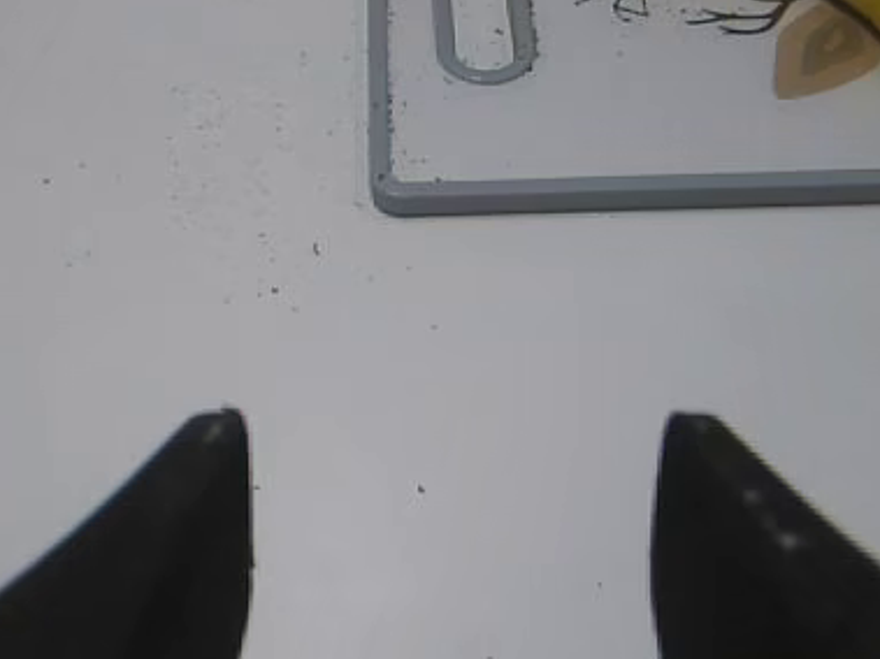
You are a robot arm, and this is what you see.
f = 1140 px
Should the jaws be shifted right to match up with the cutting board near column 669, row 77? Yes.
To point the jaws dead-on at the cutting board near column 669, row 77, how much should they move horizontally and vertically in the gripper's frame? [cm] You'd move 8.9 cm right and 4.0 cm down.
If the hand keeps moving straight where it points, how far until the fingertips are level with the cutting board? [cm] About 33.4 cm along the axis.
